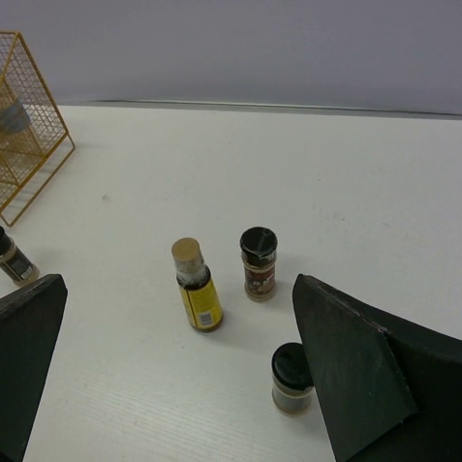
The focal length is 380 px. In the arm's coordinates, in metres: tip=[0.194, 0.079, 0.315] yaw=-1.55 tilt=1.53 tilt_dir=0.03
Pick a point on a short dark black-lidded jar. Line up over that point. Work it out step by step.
Short dark black-lidded jar: at (259, 241)
Going straight down, the gripper lands at: (238, 437)
Gap right in the picture ≈ 0.046 m
Gap up in the picture ≈ 0.171 m
Picture right, in the arm's axes = (cos(yaw), sin(yaw)) = (cos(-1.55), sin(-1.55)) = (0.021, -1.000)
Picture up, in the arm's axes = (-sin(yaw), cos(yaw)) = (1.000, 0.021)
Move = gap right * picture right + gap up * picture up = 0.046 * (0.021, -1.000) + 0.171 * (1.000, 0.021) = (0.172, -0.042) m
Target = tip + move = (0.194, 0.079) + (0.172, -0.042) = (0.366, 0.037) m
Distance to move = sqrt(0.172^2 + (-0.042)^2) = 0.177 m
Lined up already (within 0.02 m)? 0.177 >= 0.02, so no
